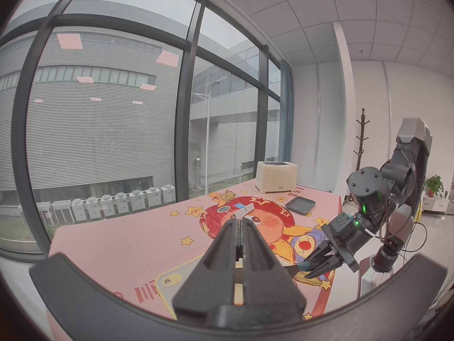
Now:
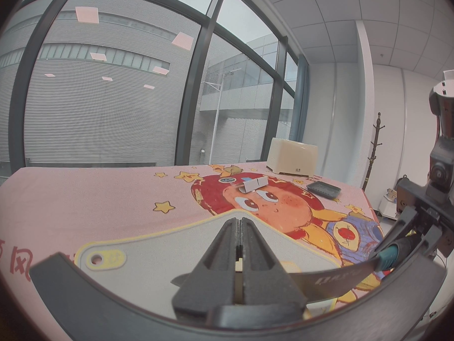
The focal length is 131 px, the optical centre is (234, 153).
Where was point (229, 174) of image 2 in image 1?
[225, 202]
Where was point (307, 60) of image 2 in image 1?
[288, 65]
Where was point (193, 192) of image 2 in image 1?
[201, 225]
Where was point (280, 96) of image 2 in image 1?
[266, 103]
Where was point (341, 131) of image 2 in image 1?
[327, 128]
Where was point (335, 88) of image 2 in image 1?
[318, 87]
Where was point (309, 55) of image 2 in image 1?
[290, 60]
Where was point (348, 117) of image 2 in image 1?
[333, 114]
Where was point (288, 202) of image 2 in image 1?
[267, 223]
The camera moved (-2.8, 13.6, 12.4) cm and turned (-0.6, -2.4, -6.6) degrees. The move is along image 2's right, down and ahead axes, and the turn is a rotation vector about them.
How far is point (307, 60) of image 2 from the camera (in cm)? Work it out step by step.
Same point in image 1: (288, 65)
Lens distortion: too large to triangulate
Depth ≈ 237.0 cm
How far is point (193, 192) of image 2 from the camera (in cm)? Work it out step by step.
Same point in image 1: (201, 225)
Lens distortion: too large to triangulate
Depth ≈ 28.0 cm
